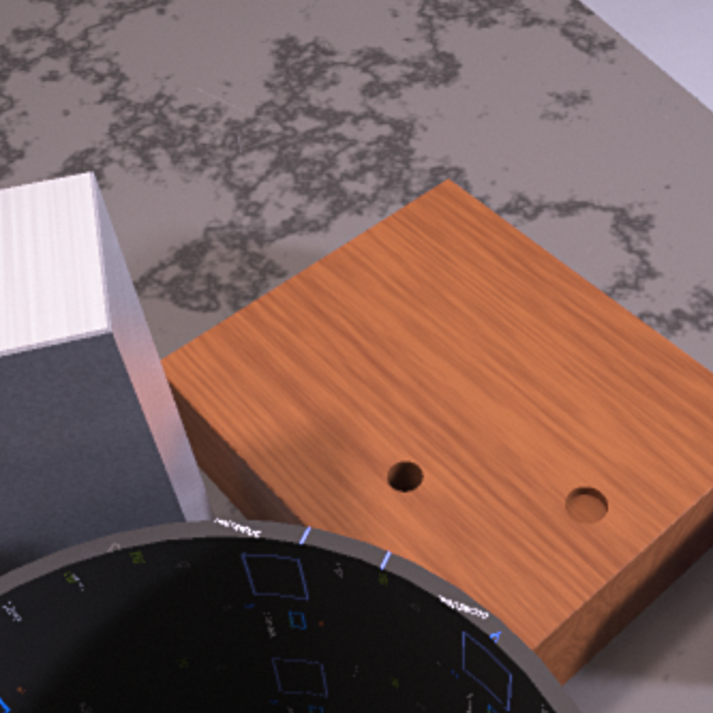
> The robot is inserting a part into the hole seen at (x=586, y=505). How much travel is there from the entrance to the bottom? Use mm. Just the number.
5
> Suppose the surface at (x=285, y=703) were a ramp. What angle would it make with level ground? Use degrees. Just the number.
86
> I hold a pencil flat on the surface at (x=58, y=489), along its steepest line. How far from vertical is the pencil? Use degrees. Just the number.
0
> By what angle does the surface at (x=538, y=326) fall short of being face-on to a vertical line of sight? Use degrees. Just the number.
0
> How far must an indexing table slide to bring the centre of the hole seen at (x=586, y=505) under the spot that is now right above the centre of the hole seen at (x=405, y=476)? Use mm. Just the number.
61
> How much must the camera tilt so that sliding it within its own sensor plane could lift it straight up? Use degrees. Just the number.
51
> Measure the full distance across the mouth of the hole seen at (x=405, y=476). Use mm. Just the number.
12
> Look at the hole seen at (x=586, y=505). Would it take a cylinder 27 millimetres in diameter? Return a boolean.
False
